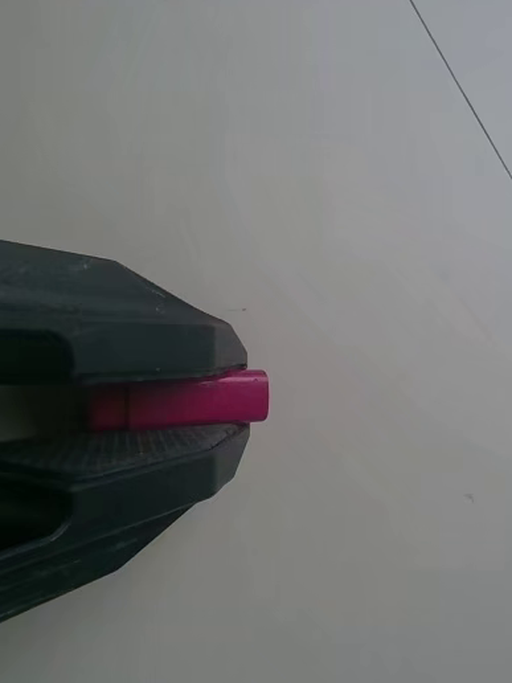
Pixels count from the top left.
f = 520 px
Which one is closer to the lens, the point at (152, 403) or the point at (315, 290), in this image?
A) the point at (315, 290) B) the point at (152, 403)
B
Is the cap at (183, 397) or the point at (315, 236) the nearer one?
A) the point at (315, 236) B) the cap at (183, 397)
B
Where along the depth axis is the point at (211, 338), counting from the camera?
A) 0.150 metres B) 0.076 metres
B
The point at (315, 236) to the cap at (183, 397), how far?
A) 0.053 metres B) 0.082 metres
A
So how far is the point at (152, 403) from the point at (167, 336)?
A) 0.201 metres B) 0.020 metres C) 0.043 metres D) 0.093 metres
B
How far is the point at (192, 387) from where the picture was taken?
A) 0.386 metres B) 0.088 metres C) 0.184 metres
B
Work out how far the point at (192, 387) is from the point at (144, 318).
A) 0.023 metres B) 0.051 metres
A
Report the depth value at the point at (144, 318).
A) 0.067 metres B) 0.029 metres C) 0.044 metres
A
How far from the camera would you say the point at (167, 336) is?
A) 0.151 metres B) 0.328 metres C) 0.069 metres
C
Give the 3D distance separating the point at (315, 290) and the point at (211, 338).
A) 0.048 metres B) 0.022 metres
A
